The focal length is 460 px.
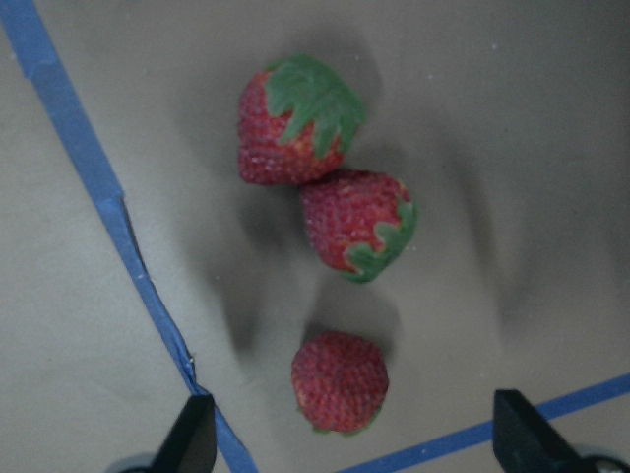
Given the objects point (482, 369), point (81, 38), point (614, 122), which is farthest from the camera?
point (482, 369)

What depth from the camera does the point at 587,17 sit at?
0.135m

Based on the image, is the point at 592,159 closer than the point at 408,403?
Yes

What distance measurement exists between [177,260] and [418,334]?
90mm

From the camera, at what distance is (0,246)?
14.2cm

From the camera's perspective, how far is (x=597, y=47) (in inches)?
5.46

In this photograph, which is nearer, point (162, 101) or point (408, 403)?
point (162, 101)

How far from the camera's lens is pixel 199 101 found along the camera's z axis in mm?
133

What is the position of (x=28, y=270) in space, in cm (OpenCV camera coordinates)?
(-9.2, 1.0, 14.5)

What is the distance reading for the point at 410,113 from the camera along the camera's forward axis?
0.461ft

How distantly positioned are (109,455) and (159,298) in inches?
2.79

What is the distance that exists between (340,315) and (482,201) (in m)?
0.062

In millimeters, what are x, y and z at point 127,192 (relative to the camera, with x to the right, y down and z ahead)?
(-58, -14, 140)

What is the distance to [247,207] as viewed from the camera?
146 mm

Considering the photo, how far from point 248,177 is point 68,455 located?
0.131m

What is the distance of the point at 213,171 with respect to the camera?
0.141 meters

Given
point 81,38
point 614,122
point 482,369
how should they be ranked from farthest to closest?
point 482,369 → point 614,122 → point 81,38

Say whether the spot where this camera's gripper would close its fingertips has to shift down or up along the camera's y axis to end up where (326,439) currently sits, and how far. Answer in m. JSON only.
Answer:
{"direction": "down", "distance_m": 0.022}

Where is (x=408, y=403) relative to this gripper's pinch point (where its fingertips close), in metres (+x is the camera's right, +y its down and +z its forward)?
(0.024, 0.007, 0.018)

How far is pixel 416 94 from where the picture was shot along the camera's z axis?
0.455ft

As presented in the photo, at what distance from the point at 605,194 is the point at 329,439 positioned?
0.136 meters

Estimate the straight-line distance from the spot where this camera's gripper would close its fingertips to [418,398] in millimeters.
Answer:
33

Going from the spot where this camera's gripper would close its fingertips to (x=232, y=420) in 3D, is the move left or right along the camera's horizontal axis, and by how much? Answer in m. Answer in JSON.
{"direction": "left", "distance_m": 0.044}

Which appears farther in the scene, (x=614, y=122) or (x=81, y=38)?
(x=614, y=122)

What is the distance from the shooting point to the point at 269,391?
171 millimetres

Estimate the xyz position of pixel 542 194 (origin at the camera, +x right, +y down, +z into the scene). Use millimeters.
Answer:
(76, -15, 154)

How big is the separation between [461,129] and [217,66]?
0.076m
